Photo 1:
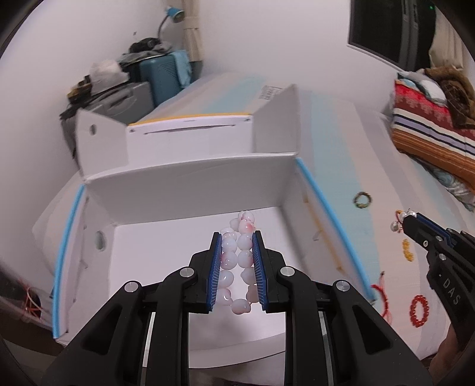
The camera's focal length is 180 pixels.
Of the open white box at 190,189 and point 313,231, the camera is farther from the open white box at 190,189.
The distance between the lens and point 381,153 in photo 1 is 56.3 centimetres.
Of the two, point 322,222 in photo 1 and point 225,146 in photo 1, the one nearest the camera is point 322,222 in photo 1.
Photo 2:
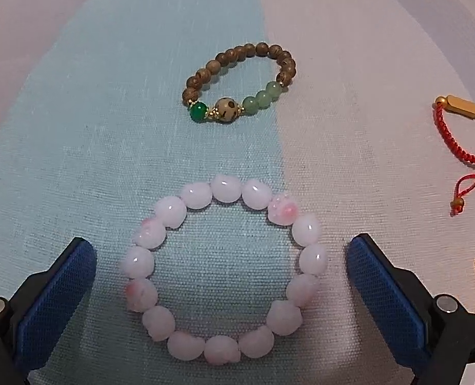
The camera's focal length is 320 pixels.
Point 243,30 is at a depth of 18.4 centimetres.
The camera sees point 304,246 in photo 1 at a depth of 26.1 centimetres.
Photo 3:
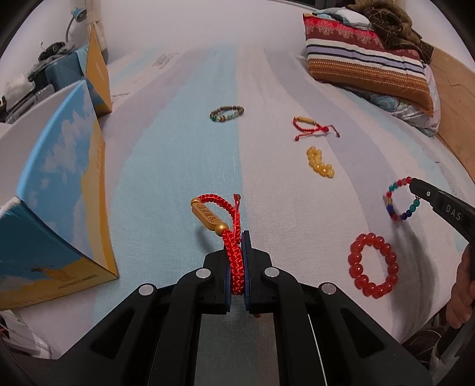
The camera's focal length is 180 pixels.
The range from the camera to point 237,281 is 8.3 centimetres.
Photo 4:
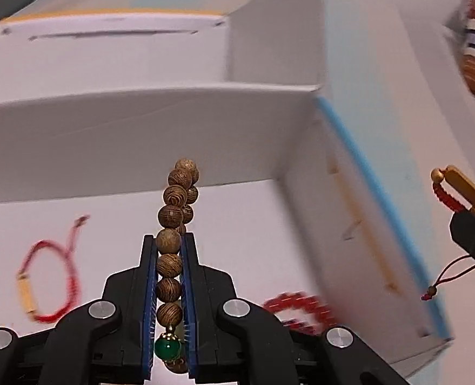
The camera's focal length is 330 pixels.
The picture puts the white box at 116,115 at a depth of 23.1 centimetres.
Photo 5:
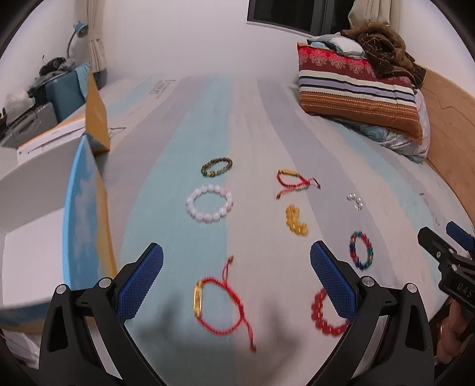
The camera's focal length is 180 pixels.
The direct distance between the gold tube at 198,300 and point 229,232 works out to 10.2 centimetres.
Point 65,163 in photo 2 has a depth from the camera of 12.8 centimetres.
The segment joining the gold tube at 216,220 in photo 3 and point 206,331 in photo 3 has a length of 8.5 centimetres.
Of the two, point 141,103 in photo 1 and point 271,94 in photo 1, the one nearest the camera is point 141,103 in photo 1.
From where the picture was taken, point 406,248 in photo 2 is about 12.0 centimetres away.
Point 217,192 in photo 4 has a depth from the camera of 33.4 centimetres.
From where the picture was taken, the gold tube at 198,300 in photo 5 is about 17.7 centimetres away.
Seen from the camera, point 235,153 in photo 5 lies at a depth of 39.8 centimetres.
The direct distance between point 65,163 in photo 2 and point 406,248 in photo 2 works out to 15.5 centimetres.
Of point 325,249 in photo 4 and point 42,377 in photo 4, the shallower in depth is point 42,377 in photo 4.
